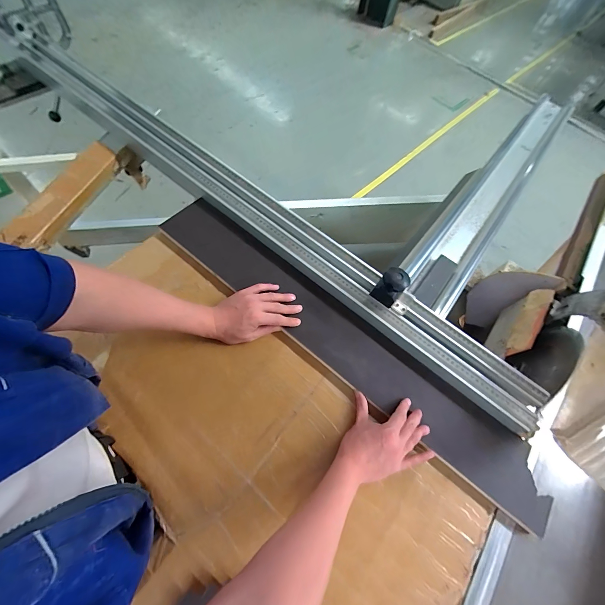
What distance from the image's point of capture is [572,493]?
492mm

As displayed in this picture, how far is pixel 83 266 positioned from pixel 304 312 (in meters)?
0.357

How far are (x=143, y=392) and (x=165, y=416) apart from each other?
0.190 feet

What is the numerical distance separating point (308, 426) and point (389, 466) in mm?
143

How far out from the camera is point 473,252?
2.748 feet

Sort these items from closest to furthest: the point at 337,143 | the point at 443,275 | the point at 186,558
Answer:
1. the point at 186,558
2. the point at 443,275
3. the point at 337,143

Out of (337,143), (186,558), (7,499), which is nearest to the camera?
(7,499)

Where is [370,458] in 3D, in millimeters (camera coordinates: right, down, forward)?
(105, 240, 450)

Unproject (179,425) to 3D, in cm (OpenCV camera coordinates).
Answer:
(-20.6, 20.7, 49.0)

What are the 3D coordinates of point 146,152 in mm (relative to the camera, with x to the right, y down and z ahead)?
(-416, -400, 779)

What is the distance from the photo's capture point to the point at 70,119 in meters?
0.928

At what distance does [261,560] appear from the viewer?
302mm

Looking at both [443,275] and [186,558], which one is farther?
[443,275]

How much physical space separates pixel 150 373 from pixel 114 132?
700 millimetres

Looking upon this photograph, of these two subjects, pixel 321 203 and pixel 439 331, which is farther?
pixel 321 203

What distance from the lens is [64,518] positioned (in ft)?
0.611

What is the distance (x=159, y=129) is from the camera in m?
0.772

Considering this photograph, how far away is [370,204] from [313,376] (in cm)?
110.6

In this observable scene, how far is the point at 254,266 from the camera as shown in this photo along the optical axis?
0.643 meters

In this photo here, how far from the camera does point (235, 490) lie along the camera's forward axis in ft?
1.506

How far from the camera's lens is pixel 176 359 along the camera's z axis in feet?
1.747

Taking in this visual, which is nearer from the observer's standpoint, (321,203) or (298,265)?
(298,265)

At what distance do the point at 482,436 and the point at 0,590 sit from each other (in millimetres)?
598
